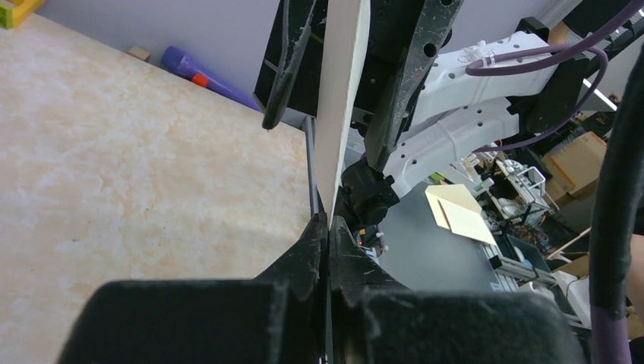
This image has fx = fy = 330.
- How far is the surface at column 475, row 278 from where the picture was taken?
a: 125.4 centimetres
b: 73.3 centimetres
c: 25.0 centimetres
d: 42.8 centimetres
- b
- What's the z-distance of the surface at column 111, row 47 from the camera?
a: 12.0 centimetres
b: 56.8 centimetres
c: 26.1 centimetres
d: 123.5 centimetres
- b
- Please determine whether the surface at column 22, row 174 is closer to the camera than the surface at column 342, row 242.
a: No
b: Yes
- a
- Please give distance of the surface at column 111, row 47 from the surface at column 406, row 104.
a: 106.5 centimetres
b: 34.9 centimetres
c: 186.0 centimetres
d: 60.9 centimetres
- d
